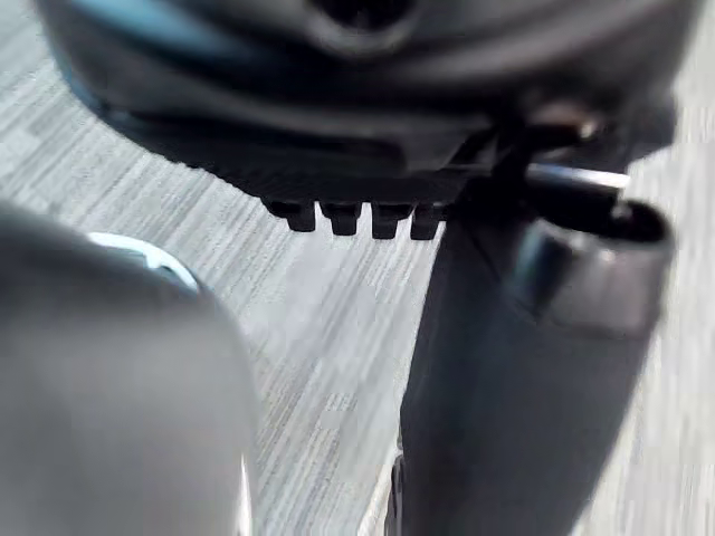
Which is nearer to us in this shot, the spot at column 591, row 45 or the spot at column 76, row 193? The spot at column 591, row 45 is closer.
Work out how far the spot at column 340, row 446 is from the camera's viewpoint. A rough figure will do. Approximately 0.58 meters.
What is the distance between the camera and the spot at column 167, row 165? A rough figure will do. Roughly 0.51 meters.
